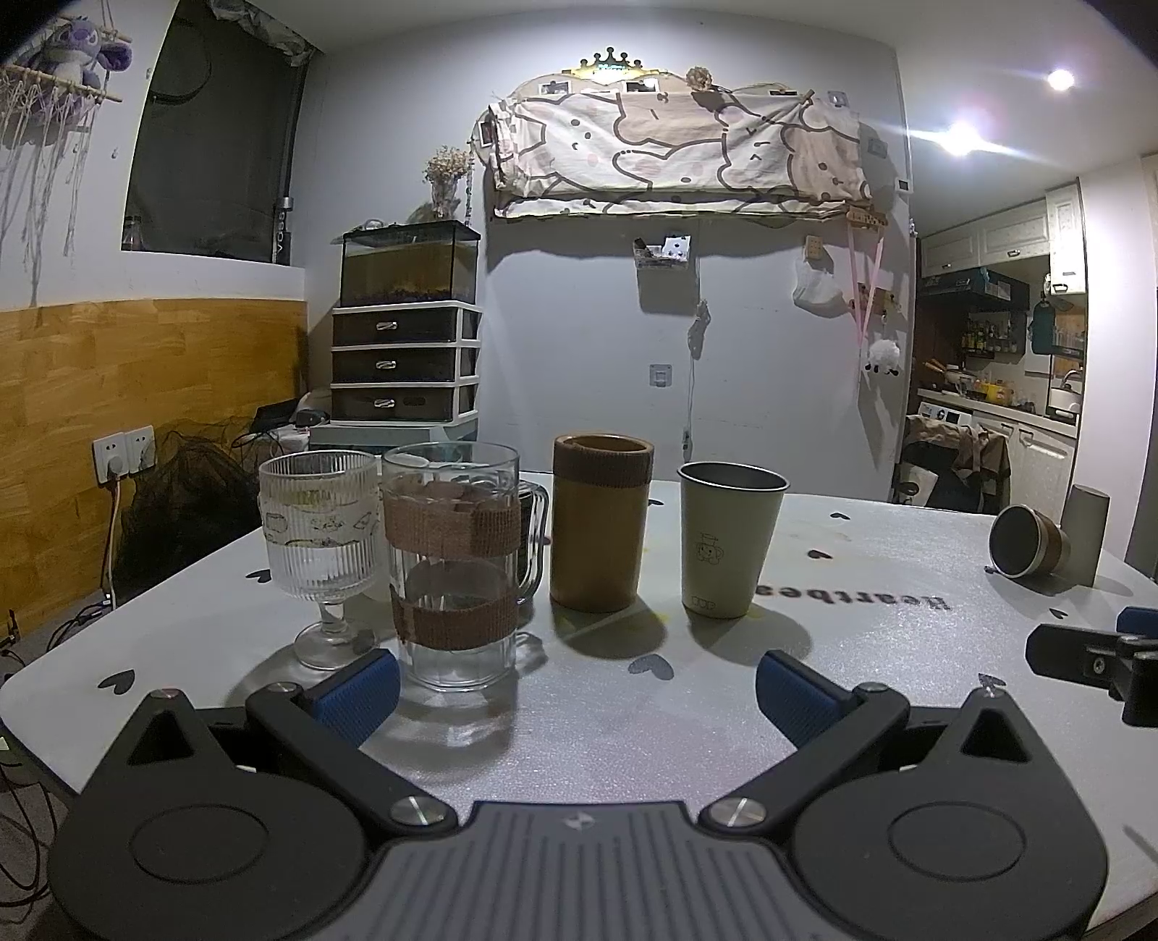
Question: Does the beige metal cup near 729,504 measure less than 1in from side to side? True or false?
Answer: False.

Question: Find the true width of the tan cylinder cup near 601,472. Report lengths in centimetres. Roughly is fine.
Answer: 6cm.

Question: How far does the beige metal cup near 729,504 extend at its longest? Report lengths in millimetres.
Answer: 115mm.

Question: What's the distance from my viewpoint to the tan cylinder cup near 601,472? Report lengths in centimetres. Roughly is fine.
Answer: 35cm.

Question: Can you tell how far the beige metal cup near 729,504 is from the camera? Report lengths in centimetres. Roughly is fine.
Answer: 34cm.

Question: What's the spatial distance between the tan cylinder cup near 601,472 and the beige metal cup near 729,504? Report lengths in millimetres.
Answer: 86mm.

